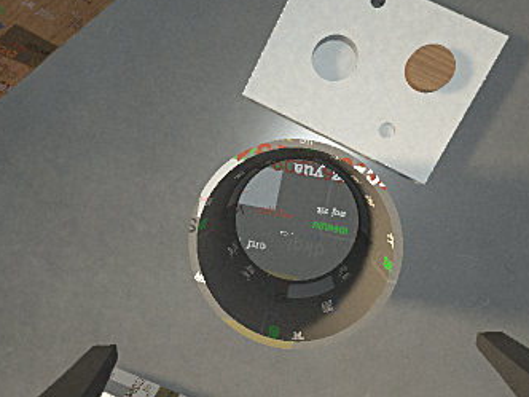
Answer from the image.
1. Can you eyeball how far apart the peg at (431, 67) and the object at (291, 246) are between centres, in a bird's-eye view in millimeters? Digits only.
126
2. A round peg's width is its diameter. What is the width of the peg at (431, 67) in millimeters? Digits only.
28
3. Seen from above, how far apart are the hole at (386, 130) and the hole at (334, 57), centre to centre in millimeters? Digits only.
57
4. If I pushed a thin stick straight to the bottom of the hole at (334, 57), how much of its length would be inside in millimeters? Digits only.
11
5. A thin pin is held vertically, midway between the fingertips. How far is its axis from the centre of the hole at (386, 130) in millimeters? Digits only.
91
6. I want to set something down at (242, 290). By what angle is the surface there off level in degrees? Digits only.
90
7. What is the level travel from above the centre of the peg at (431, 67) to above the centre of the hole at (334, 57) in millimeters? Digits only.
58
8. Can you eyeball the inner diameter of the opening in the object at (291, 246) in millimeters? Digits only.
85
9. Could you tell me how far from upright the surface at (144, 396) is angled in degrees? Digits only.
0
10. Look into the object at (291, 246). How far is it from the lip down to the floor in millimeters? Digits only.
101
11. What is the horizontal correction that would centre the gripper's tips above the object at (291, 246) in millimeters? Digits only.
13
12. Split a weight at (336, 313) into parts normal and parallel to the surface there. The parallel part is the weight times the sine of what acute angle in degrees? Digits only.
90
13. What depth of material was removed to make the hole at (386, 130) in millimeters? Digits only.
4
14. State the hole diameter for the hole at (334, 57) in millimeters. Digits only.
30
